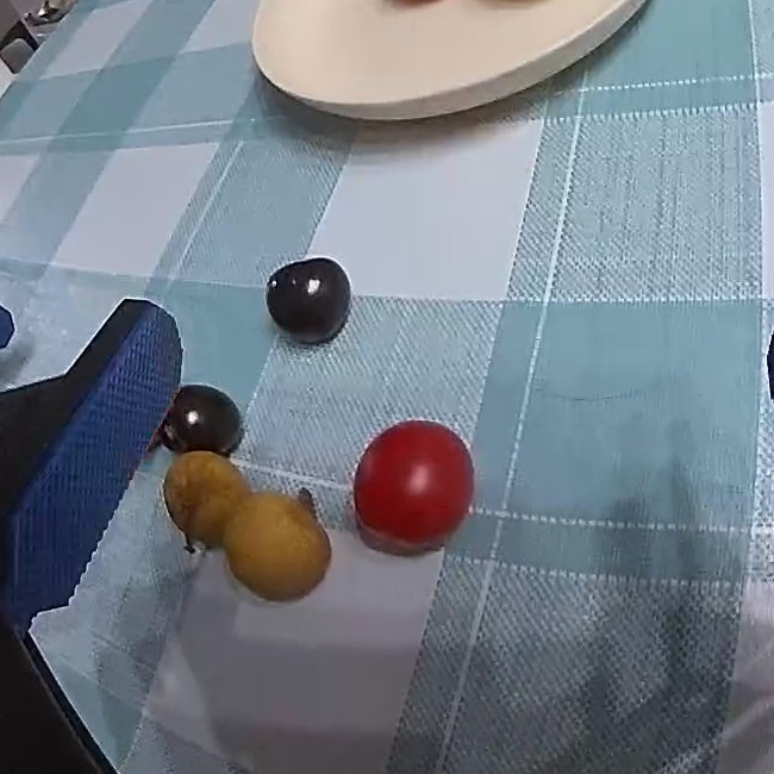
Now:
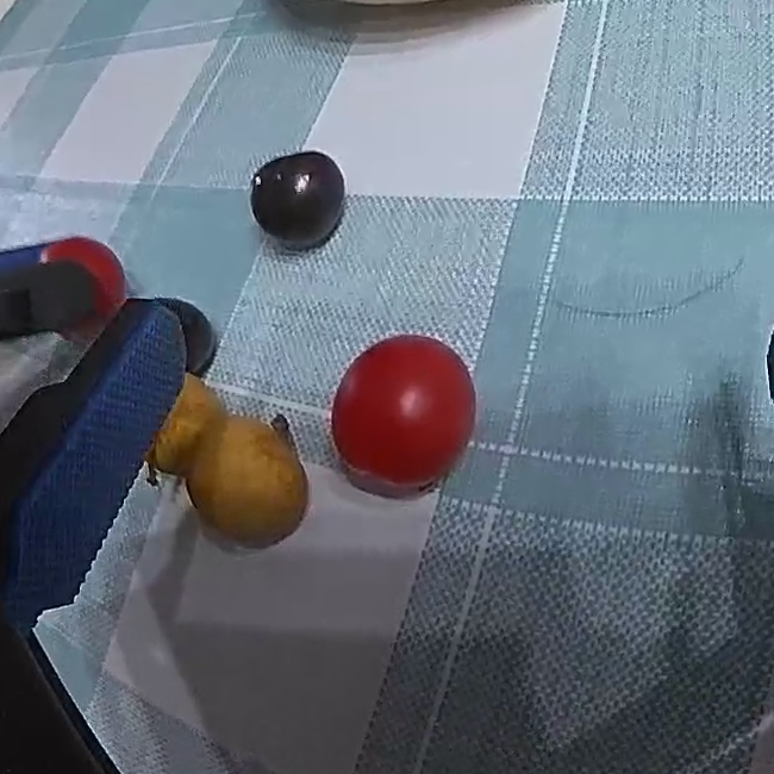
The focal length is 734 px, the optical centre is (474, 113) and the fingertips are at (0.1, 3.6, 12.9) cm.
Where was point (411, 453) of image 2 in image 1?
[420, 519]
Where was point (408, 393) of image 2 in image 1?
[416, 469]
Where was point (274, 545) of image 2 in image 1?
[300, 599]
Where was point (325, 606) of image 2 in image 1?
[347, 649]
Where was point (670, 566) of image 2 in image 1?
[641, 604]
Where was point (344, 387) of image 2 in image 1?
[362, 466]
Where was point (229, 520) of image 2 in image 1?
[258, 579]
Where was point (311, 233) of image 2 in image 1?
[321, 330]
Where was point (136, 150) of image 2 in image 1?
[147, 245]
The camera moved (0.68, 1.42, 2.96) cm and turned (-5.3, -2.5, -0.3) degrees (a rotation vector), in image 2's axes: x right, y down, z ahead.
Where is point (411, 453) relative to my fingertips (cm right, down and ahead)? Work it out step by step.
Match in image 1: (420, 519)
Lens distortion: large, but it has little effect on this depth
With the camera's turn undone = (420, 519) rotated by (5.3, 2.5, 0.3) degrees = (452, 433)
Parallax in x = 452 − 411 = 41 px
Pixels from centre = 452 − 474 = -22 px
Depth = (focal length × move right − pixels from centre × move ahead) ÷ parallax = (734 × 0.68 − (-22) × 2.96) ÷ 41 = (499.12 − (-65.12)) ÷ 41 = 564.24 ÷ 41 = 13.8 cm
Right of the camera ≈ -1.3 cm
Down from the camera ≈ 6.9 cm
From the fingertips = (right, down, depth) − fingertips = (-1.3, 6.9, 13.8) − (0.1, 3.6, 12.9) = (-1.4, 3.3, 0.9) cm
Between the fingers? no
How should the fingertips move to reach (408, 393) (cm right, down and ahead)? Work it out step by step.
Match in image 1: (416, 469)
Lens distortion: large, but it has little effect on this depth
With the camera's turn undone = (416, 469) rotated by (5.3, 2.5, 0.3) degrees = (448, 388)
Parallax in x = 448 − 408 = 40 px
Pixels from centre = 448 − 474 = -26 px
Depth = (focal length × move right − pixels from centre × move ahead) ÷ parallax = (734 × 0.68 − (-26) × 2.96) ÷ 40 = (499.12 − (-76.96)) ÷ 40 = 576.08 ÷ 40 = 14.4 cm
Right of the camera ≈ -1.4 cm
Down from the camera ≈ 5.8 cm
From the fingertips = (right, down, depth) − fingertips = (-1.4, 5.8, 14.4) − (0.1, 3.6, 12.9) = (-1.5, 2.2, 1.5) cm
Between the fingers? no
